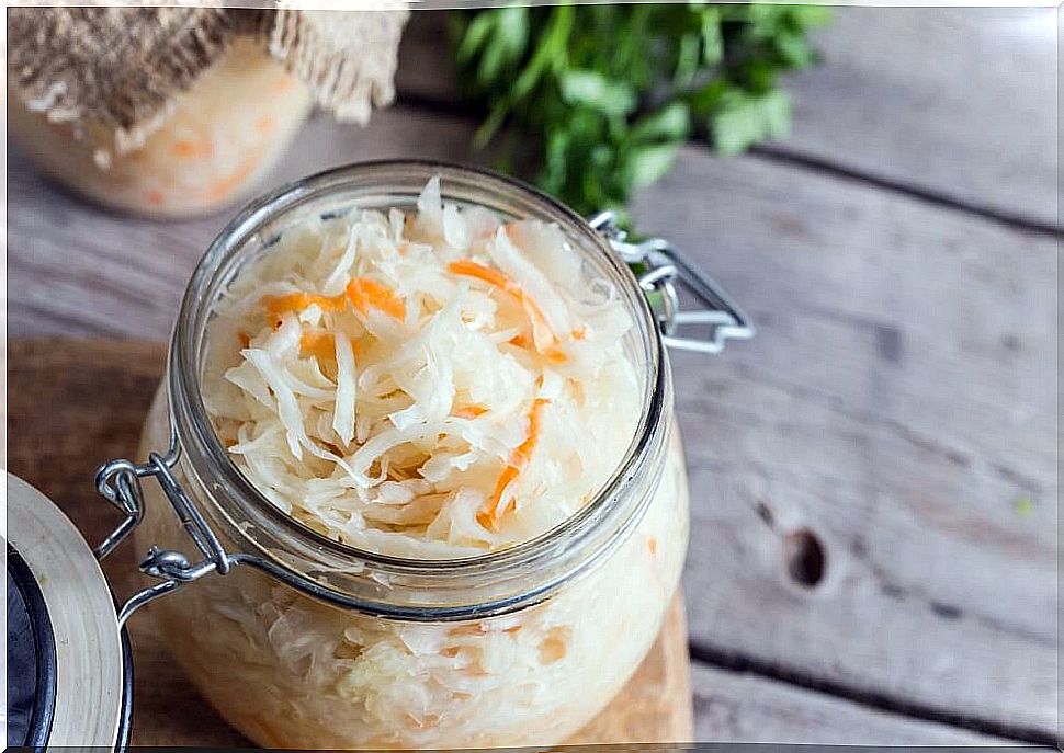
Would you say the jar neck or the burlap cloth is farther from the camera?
burlap cloth
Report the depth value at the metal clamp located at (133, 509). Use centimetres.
36.2
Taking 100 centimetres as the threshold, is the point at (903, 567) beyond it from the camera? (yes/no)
No.
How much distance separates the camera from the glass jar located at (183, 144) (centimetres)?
49.2
